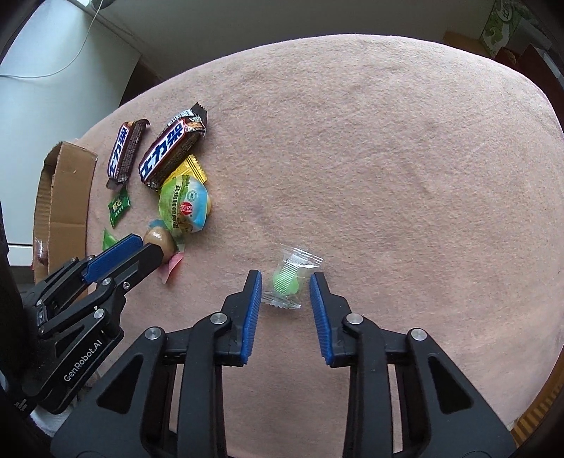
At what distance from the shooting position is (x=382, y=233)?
116mm

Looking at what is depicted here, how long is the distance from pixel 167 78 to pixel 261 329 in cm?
87.3

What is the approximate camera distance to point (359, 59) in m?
0.125

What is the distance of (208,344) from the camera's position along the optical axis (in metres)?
0.062

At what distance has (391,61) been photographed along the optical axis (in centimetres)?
11.9

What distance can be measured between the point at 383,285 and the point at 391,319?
0.023m

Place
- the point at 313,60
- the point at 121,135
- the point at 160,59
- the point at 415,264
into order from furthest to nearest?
the point at 160,59 → the point at 121,135 → the point at 313,60 → the point at 415,264

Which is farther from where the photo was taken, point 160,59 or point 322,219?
point 160,59

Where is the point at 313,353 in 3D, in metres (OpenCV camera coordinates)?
(0.020, 0.083, 0.119)

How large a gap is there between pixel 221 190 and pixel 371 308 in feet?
0.402

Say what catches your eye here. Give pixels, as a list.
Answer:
- clear wrapper (287, 282)

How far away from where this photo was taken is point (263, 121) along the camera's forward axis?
0.141 m

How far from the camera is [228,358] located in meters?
0.063

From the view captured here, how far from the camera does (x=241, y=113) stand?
0.478 ft

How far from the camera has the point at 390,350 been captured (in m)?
0.062

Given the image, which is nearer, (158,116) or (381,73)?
(381,73)

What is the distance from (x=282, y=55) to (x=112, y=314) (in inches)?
8.52

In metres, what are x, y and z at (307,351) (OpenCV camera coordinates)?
(0.015, 0.082, 0.120)
